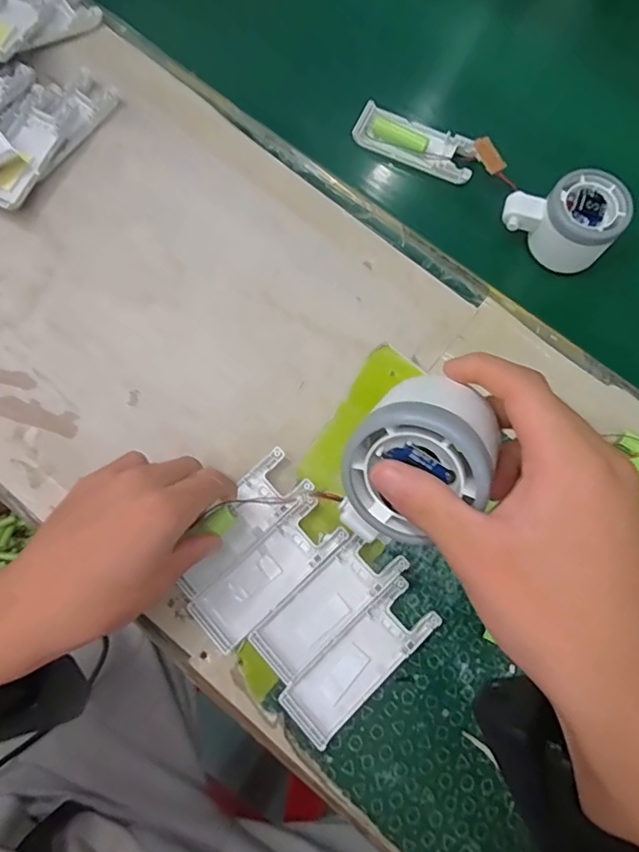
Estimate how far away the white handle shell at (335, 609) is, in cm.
33.9
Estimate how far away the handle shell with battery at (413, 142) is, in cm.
45.1
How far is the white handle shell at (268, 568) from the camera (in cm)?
34.2
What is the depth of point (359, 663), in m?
0.326
